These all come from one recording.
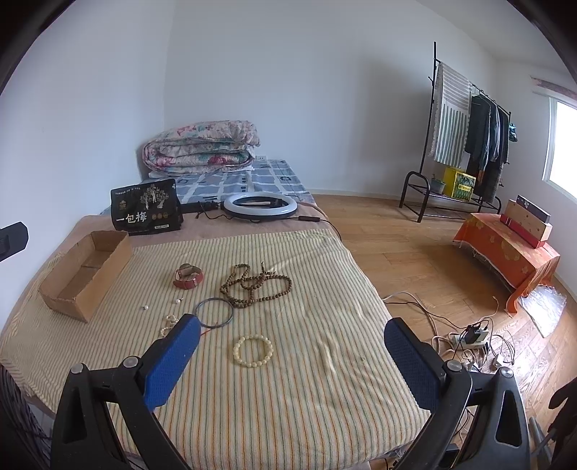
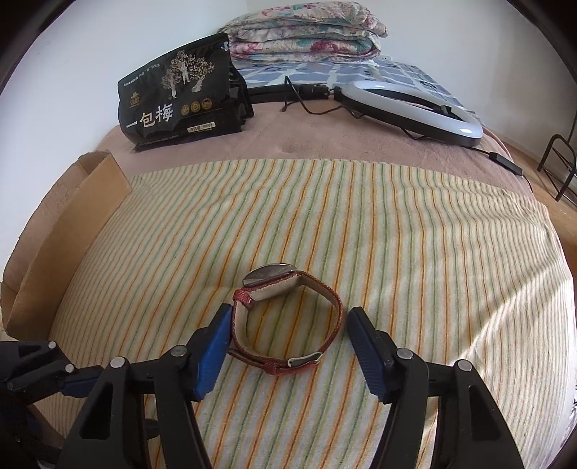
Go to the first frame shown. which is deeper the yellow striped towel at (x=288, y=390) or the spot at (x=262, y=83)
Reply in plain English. Farther: the spot at (x=262, y=83)
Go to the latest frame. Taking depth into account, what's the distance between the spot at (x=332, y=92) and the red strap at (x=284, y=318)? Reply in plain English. Approximately 37.9 centimeters.
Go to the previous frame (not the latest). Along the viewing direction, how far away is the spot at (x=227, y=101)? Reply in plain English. 141.7 centimeters from the camera.
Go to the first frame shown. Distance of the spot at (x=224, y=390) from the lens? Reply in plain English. Approximately 24.8 centimeters.
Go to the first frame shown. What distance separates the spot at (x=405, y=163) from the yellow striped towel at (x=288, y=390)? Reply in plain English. I get 229.0 centimeters.
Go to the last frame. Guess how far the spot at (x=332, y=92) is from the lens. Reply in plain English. It's 31.5 centimeters away.
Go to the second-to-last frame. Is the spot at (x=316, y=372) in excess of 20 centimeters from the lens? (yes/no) Yes
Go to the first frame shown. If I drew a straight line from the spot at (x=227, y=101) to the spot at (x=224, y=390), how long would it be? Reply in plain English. Looks like 183.7 centimeters.
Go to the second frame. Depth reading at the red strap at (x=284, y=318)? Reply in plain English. Looks like 12.3 centimeters.
